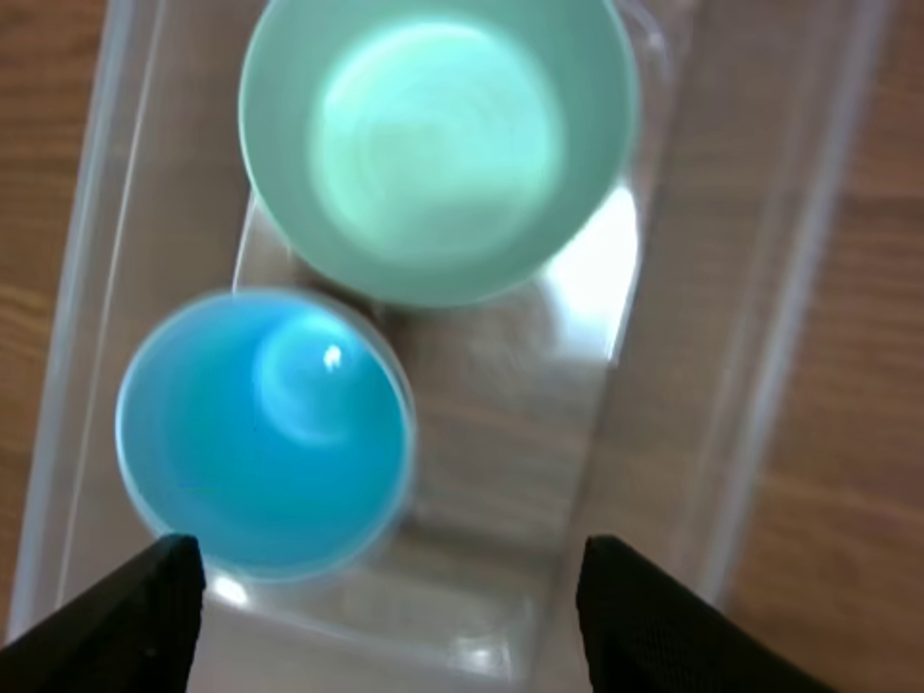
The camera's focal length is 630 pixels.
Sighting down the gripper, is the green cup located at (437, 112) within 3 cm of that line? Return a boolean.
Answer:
false
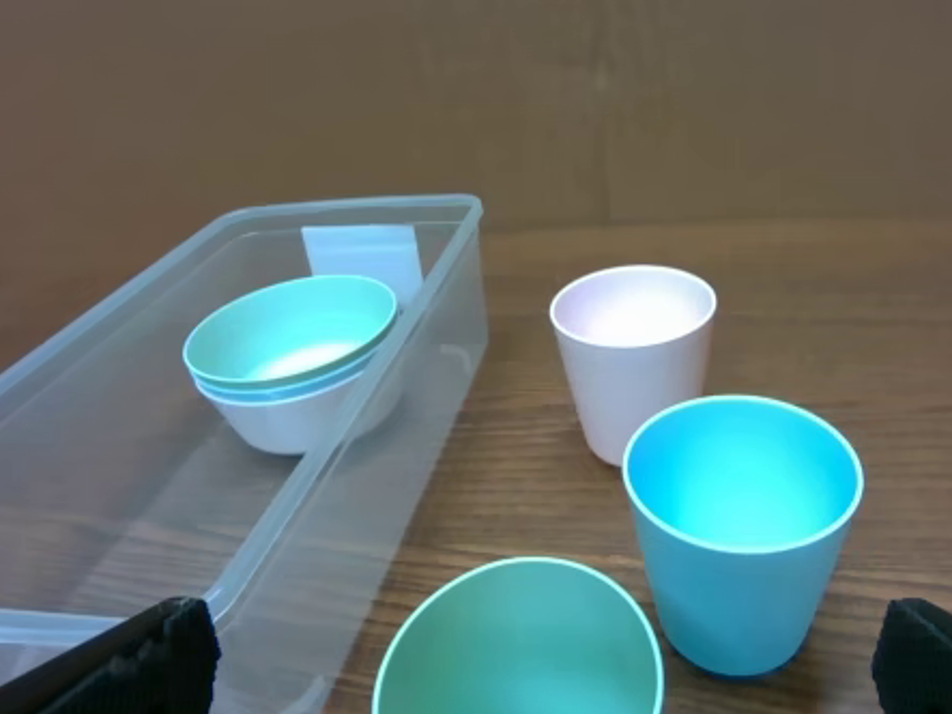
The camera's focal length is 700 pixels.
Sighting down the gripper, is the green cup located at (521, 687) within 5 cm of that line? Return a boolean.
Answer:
false
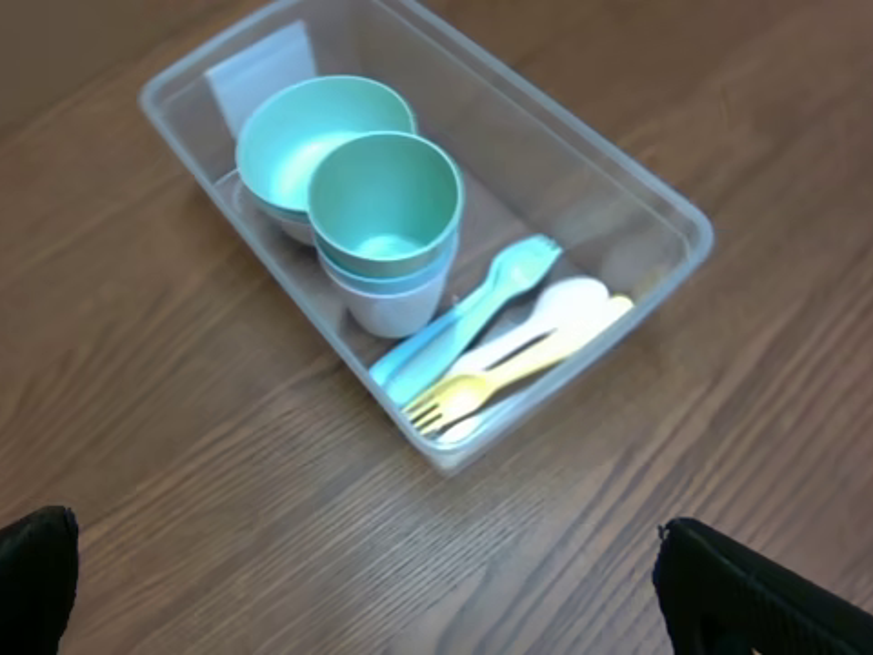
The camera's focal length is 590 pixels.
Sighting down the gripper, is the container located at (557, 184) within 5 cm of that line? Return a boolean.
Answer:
false
